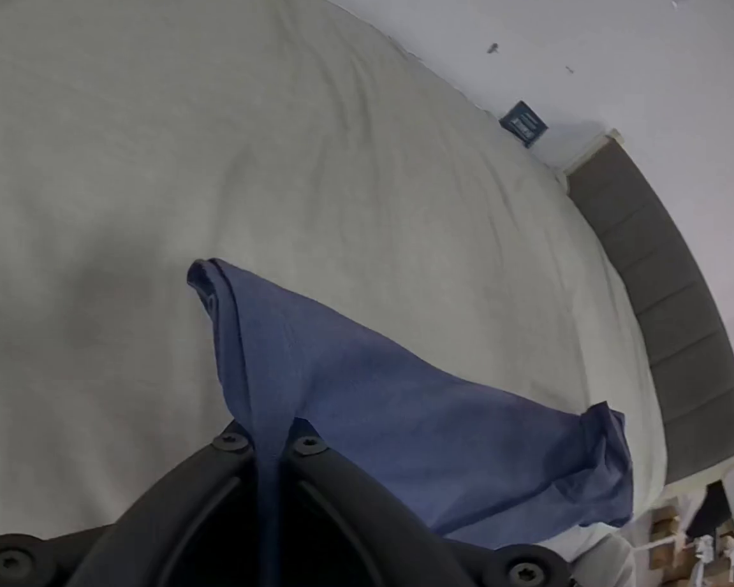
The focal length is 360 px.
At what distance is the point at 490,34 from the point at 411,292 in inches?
41.73

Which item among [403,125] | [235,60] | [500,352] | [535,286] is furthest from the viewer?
[535,286]

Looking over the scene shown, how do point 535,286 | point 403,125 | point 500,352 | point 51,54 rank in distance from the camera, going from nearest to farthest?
point 51,54 < point 500,352 < point 403,125 < point 535,286

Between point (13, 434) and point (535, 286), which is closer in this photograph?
point (13, 434)

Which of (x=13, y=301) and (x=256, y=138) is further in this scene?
(x=256, y=138)

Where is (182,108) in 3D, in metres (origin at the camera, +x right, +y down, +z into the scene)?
(-0.142, -0.150, 0.238)

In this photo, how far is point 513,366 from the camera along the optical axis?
0.397m

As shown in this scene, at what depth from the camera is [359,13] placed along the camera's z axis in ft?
2.793

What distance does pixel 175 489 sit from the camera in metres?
0.064

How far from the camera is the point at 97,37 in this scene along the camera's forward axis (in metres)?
0.204

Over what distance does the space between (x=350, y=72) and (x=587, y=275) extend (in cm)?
72.7

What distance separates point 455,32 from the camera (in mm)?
919

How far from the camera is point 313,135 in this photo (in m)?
0.329

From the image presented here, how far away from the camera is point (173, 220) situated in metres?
0.196

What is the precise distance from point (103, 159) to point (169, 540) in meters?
0.226

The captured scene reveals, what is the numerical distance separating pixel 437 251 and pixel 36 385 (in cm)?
35.7

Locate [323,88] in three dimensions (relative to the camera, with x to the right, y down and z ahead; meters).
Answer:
(-0.043, -0.247, 0.391)

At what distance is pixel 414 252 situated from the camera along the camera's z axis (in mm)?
349

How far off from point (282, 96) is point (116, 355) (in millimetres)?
302

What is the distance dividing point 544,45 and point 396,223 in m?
1.106

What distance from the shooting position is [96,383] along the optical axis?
0.445 feet

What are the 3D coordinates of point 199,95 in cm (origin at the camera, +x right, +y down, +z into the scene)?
(-13.7, -17.1, 25.5)

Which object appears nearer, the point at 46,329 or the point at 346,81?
the point at 46,329
